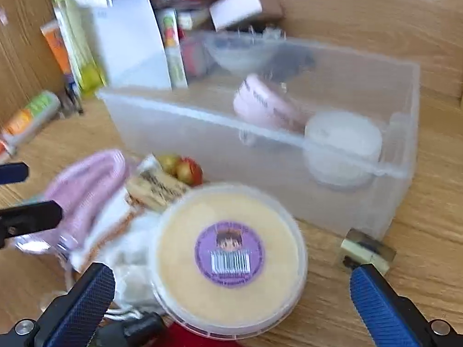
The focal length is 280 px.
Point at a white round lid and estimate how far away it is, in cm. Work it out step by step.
Position in the image: (229, 250)
Endpoints: (156, 232), (301, 292)
Apparent span = sqrt((301 - 156)^2 + (292 - 232)^2) = 157 px
Physical span: about 6.6 cm
Depth = focal length * physical span / apparent span = 280 * 6.6 / 157 = 11.8 cm
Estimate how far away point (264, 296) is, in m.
0.108
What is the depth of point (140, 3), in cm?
28.2
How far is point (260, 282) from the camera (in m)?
0.110
